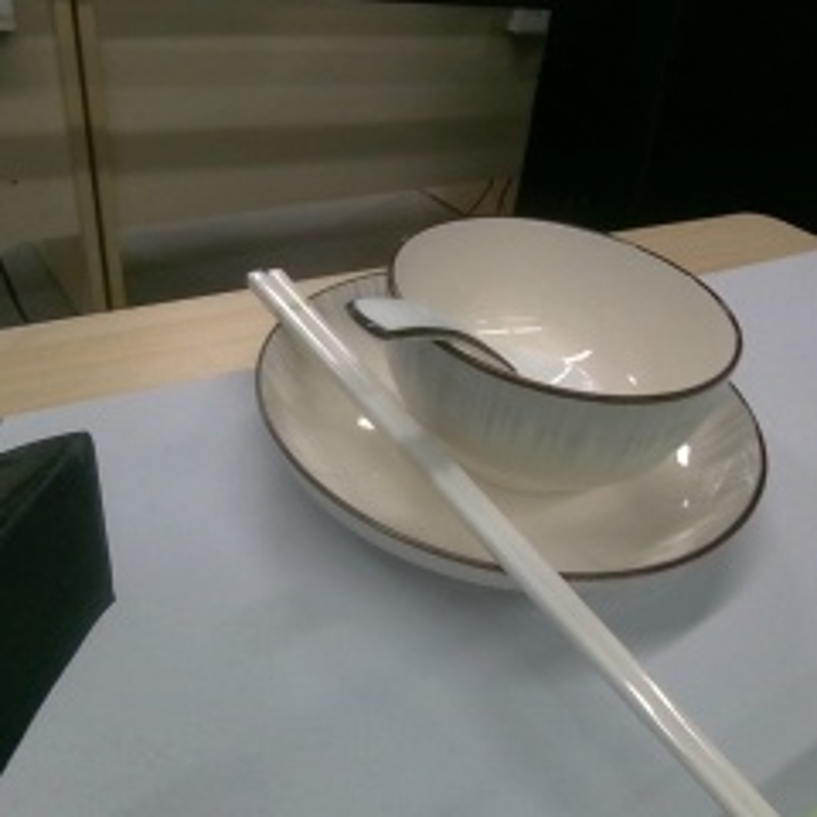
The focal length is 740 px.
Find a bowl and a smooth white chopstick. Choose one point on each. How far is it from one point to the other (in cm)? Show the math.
Bowl: at (559, 294), depth ≈ 28.0 cm
Smooth white chopstick: at (423, 451), depth ≈ 22.4 cm
Offset across the image ≈ 7.8 cm
Depth offset = 28.0 - 22.4 = 5.6 cm
Total distance = √(offset across the image² + depth offset²) = √(7.8² + 5.6²) = 9.6 cm
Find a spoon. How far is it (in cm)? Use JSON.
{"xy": [399, 318], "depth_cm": 18.7}
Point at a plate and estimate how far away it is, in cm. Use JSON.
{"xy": [614, 532], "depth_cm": 24.6}
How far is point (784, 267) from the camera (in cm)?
47.6
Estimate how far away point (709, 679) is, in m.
0.215
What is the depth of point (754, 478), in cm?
24.2
